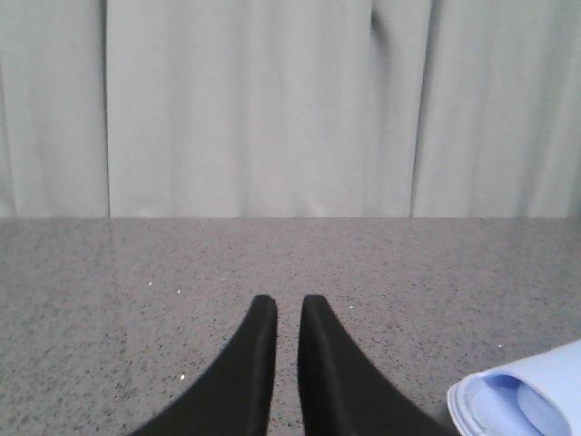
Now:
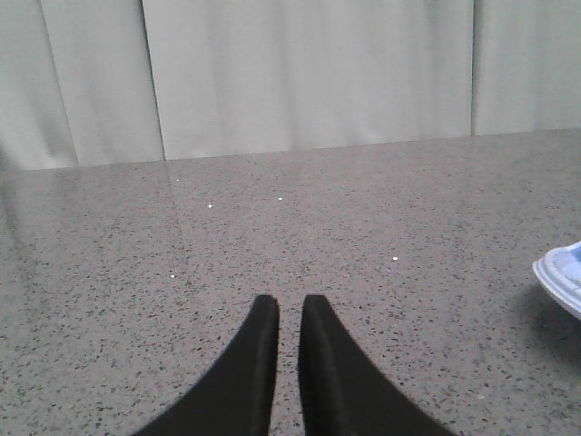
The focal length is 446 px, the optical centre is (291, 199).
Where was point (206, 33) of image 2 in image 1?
[166, 100]
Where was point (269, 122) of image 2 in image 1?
[220, 188]
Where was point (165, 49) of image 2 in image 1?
[122, 111]
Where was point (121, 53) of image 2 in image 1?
[76, 110]
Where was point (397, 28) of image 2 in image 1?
[348, 114]
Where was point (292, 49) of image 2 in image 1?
[249, 122]
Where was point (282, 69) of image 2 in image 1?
[238, 140]
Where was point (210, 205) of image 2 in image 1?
[151, 280]
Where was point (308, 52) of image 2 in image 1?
[264, 125]
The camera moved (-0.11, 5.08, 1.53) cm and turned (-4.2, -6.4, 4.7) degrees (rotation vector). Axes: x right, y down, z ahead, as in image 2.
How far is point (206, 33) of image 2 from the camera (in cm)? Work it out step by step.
In image 1: (166, 100)
Lens distortion: small
With the camera's turn undone = (166, 100) rotated by (4.2, 6.4, -4.7) degrees = (208, 77)
Parallax in y = 77 − 33 = 44 px
Pixels from centre = 77 − 199 = -122 px
Depth = (focal length × move down − pixels from centre × move ahead) ÷ parallax = (446 × 5.08 − (-122) × 1.53) ÷ 44 = (2265.68 − (-186.66)) ÷ 44 = 2452.34 ÷ 44 = 55.7 cm
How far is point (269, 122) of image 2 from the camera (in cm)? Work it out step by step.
In image 1: (220, 188)
Lens distortion: small
With the camera's turn undone = (220, 188) rotated by (4.2, 6.4, -4.7) degrees = (268, 159)
Parallax in y = 159 − 122 = 37 px
Pixels from centre = 159 − 199 = -40 px
Depth = (focal length × move down − pixels from centre × move ahead) ÷ parallax = (446 × 5.08 − (-40) × 1.53) ÷ 37 = (2265.68 − (-61.2)) ÷ 37 = 2326.88 ÷ 37 = 62.9 cm
